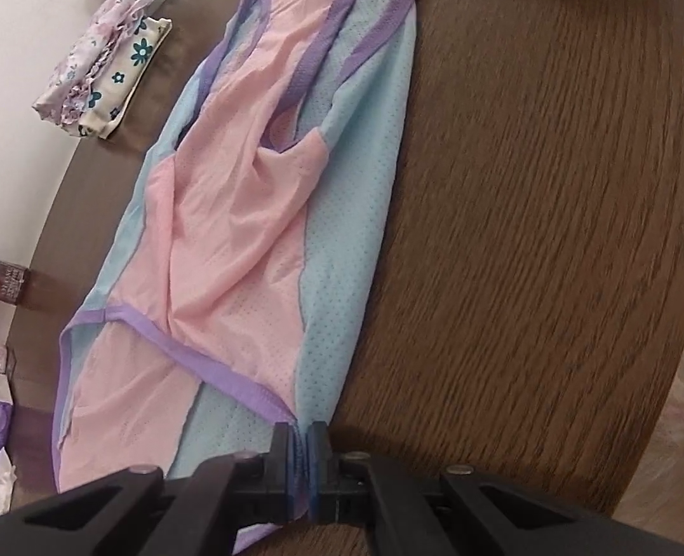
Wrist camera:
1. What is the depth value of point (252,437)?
Maybe 0.185 m.
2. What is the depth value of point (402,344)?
Maybe 0.161 m.
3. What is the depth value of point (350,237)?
Maybe 0.186 m.
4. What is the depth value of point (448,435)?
Maybe 0.138 m.
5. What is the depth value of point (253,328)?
Maybe 0.202 m.
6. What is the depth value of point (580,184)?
Maybe 0.135 m.
